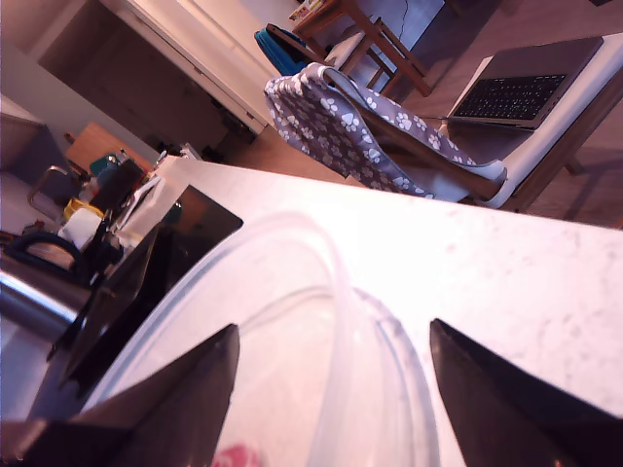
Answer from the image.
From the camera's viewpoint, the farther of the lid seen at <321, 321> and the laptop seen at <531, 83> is the laptop.
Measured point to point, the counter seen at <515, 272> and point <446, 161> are 654 millimetres apart.
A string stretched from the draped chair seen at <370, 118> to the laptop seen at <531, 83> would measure 441 millimetres.
